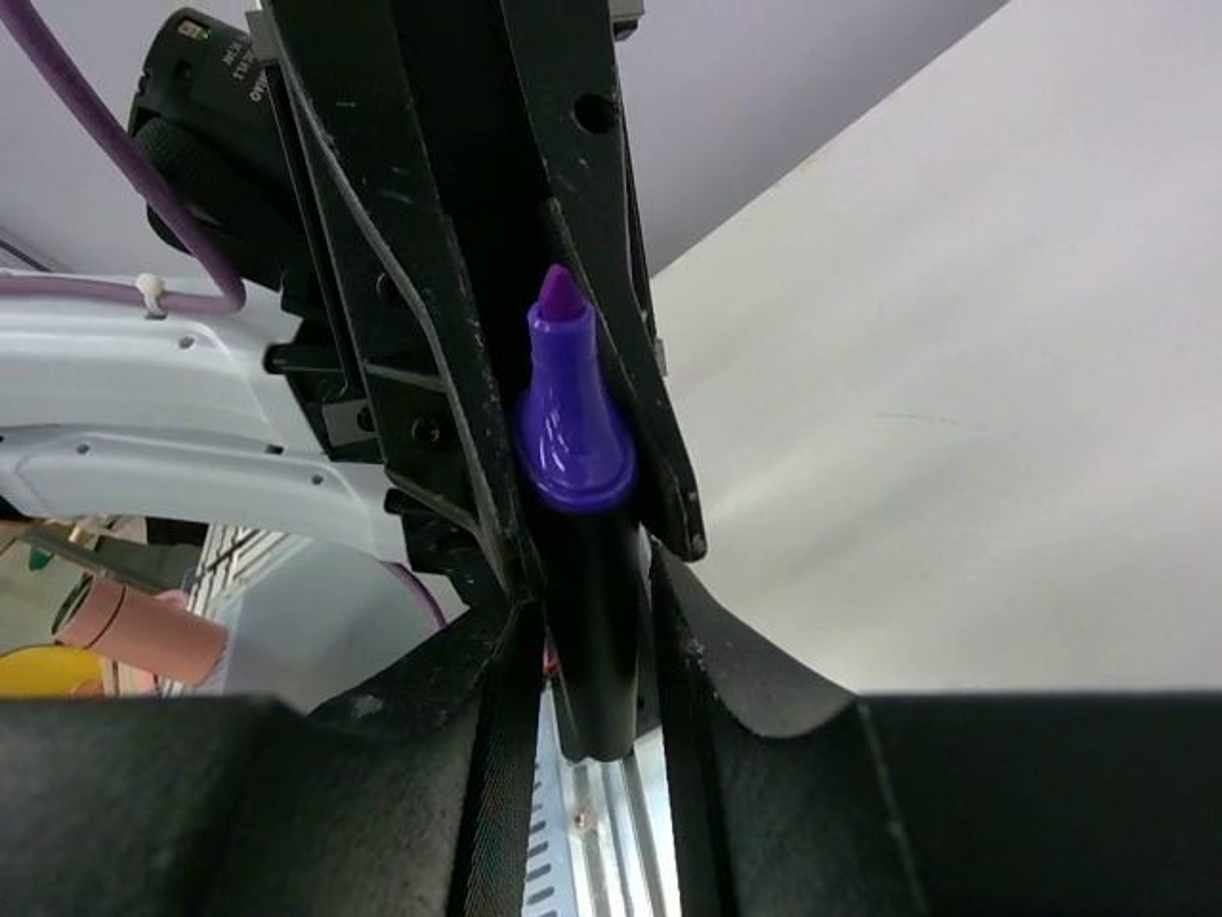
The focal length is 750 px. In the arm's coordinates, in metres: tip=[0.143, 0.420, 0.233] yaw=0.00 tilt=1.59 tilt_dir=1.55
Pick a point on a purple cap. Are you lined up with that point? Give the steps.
Purple cap: at (575, 440)
Where the gripper would land if it went straight down: (941, 827)
Gap right in the image ≈ 0.032 m (measured parallel to the ground, though from here the point appears left of the landing spot)
Gap up in the image ≈ -0.020 m (measured parallel to the ground, though from here the point appears above the landing spot)
Image right, in the arm's axes = (cos(yaw), sin(yaw)) = (cos(0.00), sin(0.00)) = (1.000, 0.000)
Image up, in the arm's axes = (-sin(yaw), cos(yaw)) = (0.000, 1.000)
Move = gap right × image right + gap up × image up = 0.032 × (1.000, 0.000) + (-0.020) × (0.000, 1.000) = (0.032, -0.020) m
New position = tip + move = (0.143, 0.420) + (0.032, -0.020) = (0.175, 0.400) m
Distance to move = √(0.032² + (-0.020)²) = 0.038 m
Lined up (within 0.02 m)? 0.038 ≥ 0.02, so no
